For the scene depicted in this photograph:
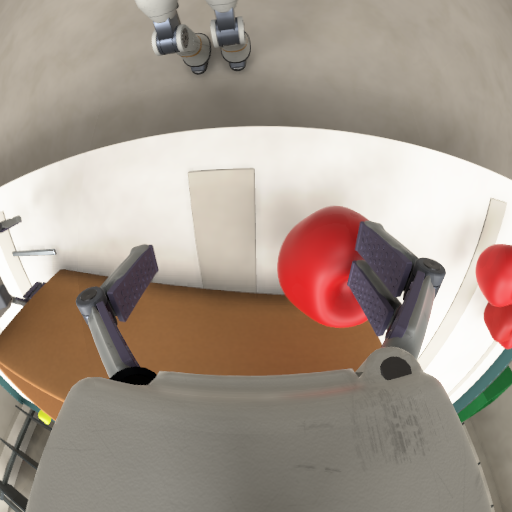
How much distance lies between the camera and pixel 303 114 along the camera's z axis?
33.65 inches

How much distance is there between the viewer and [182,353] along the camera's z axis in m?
0.222

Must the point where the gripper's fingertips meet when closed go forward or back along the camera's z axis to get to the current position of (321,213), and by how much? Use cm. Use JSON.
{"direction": "forward", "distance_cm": 3.6}

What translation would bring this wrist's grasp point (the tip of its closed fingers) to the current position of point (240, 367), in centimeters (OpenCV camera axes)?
(-1.5, 11.6, 8.7)

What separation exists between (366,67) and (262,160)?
1.039 metres

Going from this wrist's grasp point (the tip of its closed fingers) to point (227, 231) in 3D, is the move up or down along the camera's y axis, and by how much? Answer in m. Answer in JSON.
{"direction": "up", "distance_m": 0.031}

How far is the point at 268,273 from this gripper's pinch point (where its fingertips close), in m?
0.193

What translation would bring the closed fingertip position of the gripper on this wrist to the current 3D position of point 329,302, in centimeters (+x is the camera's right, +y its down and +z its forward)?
(5.5, 3.4, 2.8)

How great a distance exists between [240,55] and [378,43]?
70.4 cm

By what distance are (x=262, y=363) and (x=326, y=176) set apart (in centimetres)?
22.7

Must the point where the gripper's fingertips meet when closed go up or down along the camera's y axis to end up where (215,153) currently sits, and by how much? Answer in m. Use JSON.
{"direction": "up", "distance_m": 0.118}

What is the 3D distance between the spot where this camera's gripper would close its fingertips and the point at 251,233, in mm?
160

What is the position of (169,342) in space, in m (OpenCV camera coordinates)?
(-0.098, 0.098, 0.232)

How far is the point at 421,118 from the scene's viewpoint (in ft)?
2.654

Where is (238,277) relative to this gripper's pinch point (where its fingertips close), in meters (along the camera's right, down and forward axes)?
(-0.024, 0.031, 0.190)

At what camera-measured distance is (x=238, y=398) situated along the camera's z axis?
0.035m

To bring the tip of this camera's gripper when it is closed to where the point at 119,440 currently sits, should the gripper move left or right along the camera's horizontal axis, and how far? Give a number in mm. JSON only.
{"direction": "left", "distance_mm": 21}

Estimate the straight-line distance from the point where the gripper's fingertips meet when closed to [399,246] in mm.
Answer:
78

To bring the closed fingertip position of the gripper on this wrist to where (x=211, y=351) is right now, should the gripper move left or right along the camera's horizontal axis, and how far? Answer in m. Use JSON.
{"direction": "left", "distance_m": 0.048}

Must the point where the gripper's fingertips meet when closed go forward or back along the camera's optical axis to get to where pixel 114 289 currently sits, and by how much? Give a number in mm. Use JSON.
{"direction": "back", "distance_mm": 44}
